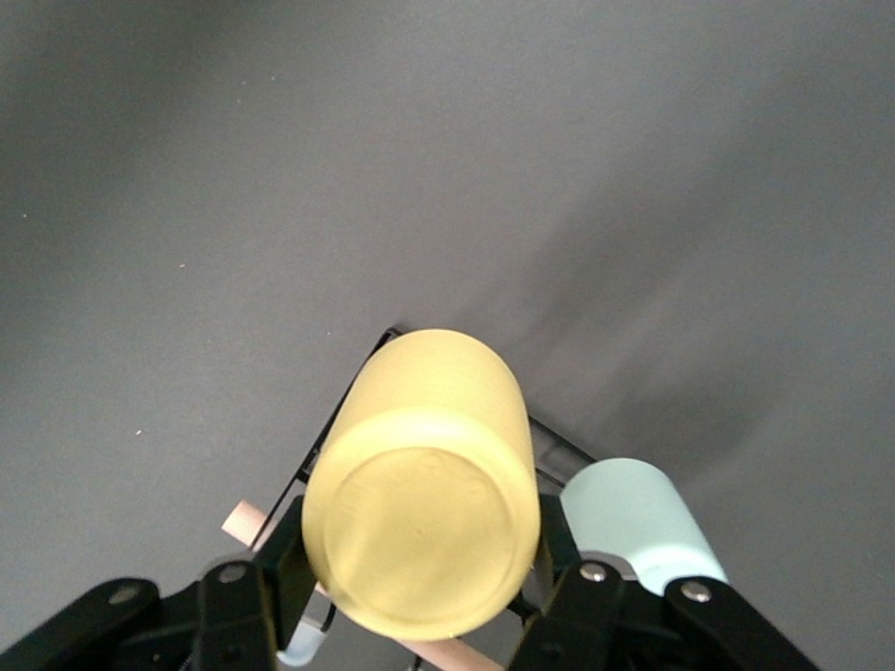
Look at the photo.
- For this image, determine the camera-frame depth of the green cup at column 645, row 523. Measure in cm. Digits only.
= 25.9
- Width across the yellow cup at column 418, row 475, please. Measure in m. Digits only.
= 0.056
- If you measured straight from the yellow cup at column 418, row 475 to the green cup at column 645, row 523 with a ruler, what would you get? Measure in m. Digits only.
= 0.173
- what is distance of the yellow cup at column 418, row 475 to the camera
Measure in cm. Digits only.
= 13.0
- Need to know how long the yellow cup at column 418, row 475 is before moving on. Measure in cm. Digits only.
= 9.4
